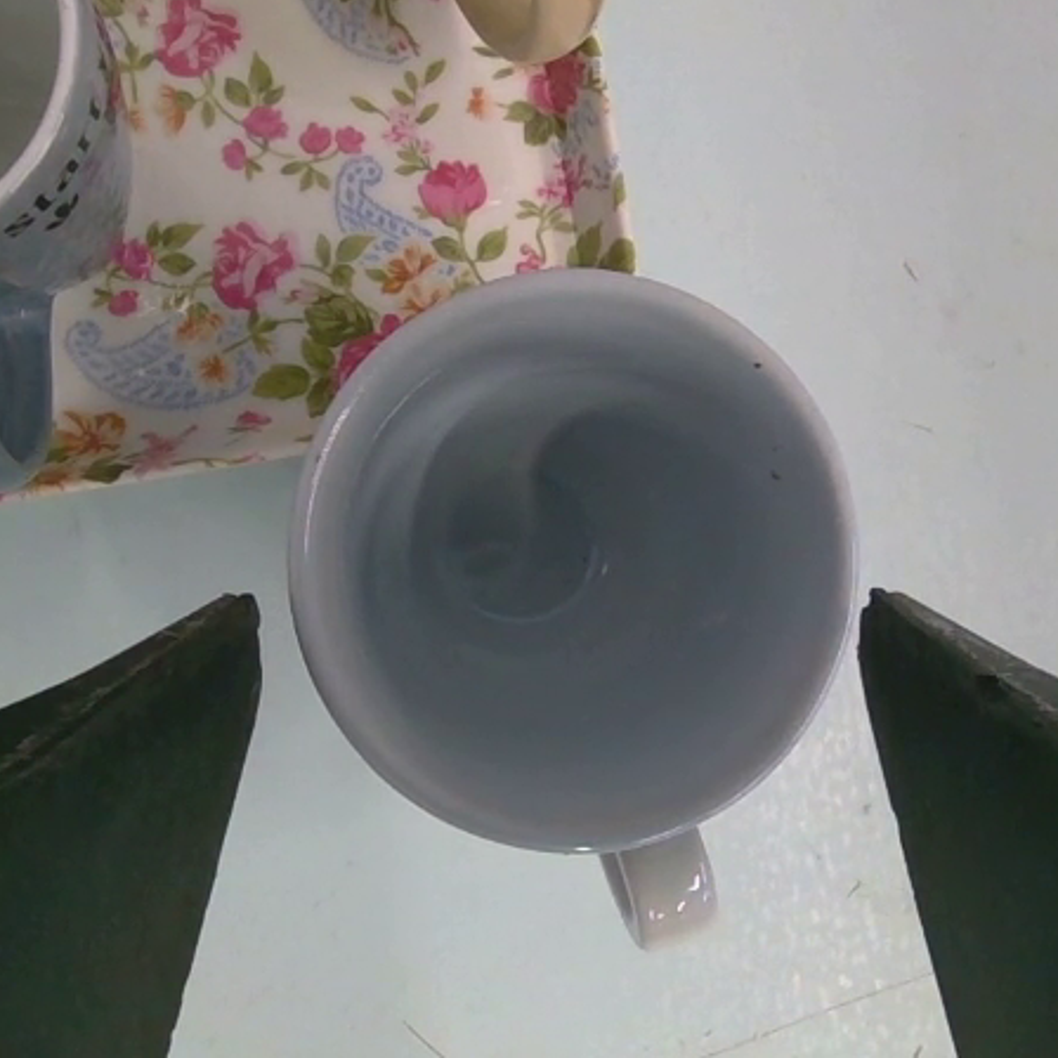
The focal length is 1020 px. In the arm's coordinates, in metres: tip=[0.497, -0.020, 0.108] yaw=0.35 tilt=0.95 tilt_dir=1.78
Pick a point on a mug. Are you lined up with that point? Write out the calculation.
Mug: at (629, 690)
Going straight down, the gripper lands at: (508, 605)
Error right in the picture ≈ 0.016 m
Error up in the picture ≈ -0.013 m
Picture right, in the arm's axes = (cos(yaw), sin(yaw)) = (cos(0.35), sin(0.35)) = (0.939, 0.343)
Picture up, in the arm's axes = (-sin(yaw), cos(yaw)) = (-0.343, 0.939)
Move = error right * picture right + error up * picture up = 0.016 * (0.939, 0.343) + (-0.013) * (-0.343, 0.939) = (0.019, -0.007) m
New position = tip + move = (0.497, -0.020) + (0.019, -0.007) = (0.516, -0.027) m
Distance to move = sqrt(0.019^2 + (-0.007)^2) = 0.02025 m
Lined up (within 0.02 m)? 0.02025 >= 0.02, so no
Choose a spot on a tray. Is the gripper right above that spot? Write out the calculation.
Tray: at (374, 171)
Going straight down, the gripper lands at: (508, 605)
Error right in the picture ≈ -0.028 m
Error up in the picture ≈ 0.101 m
Picture right, in the arm's axes = (cos(yaw), sin(yaw)) = (cos(0.35), sin(0.35)) = (0.939, 0.343)
Picture up, in the arm's axes = (-sin(yaw), cos(yaw)) = (-0.343, 0.939)
Move = error right * picture right + error up * picture up = -0.028 * (0.939, 0.343) + 0.101 * (-0.343, 0.939) = (-0.061, 0.085) m
New position = tip + move = (0.497, -0.020) + (-0.061, 0.085) = (0.436, 0.065) m
Distance to move = sqrt((-0.061)^2 + 0.085^2) = 0.105 m
Lined up (within 0.02 m)? 0.105 >= 0.02, so no
